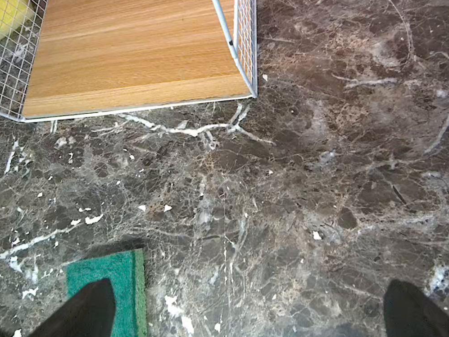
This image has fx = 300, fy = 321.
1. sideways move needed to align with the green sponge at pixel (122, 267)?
Looks like 117 millimeters left.
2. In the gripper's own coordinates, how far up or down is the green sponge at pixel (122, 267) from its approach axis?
It's 151 millimeters down in the gripper's frame.
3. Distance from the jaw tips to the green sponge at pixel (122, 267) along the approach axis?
135 millimeters or so.
